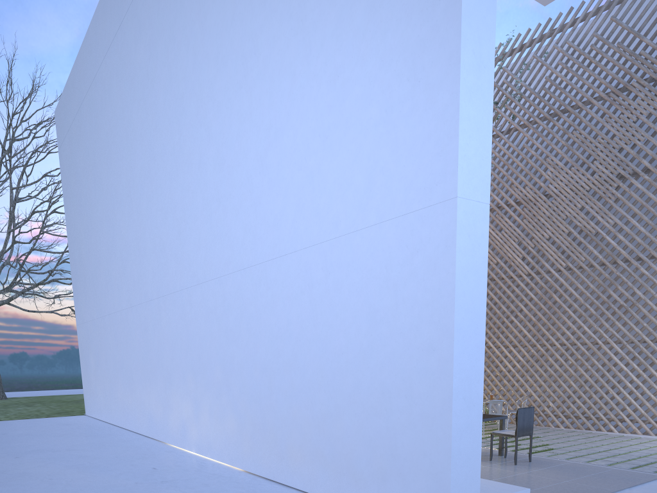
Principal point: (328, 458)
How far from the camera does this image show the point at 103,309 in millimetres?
6647

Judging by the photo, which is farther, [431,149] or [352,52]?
[352,52]

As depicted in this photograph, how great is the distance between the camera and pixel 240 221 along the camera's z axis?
343cm

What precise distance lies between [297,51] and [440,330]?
178cm

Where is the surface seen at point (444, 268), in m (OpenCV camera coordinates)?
(0.46, -0.76, 2.11)

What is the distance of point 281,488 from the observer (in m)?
3.31

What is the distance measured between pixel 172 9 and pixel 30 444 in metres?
3.98

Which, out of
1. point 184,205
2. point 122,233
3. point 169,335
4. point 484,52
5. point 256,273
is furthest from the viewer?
point 122,233

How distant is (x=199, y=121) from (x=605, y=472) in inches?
147

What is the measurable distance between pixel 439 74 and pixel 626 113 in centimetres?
415

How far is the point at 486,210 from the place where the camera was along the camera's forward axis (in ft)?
6.93

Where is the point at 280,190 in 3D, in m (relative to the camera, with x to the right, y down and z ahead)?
(-0.28, -1.53, 3.01)

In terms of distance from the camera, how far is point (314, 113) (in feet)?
8.75

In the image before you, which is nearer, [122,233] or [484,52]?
[484,52]

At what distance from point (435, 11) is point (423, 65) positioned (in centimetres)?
17

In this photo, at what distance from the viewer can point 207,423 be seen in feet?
14.1

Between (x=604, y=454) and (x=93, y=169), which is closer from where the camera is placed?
(x=604, y=454)

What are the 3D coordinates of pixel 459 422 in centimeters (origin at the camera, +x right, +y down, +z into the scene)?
(55, -15, 220)

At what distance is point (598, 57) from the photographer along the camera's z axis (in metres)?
6.13

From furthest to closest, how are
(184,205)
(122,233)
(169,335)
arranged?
(122,233) → (169,335) → (184,205)

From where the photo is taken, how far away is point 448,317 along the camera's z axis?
212 centimetres

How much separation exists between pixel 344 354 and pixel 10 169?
41.3 ft

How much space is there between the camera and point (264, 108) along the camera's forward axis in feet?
9.98
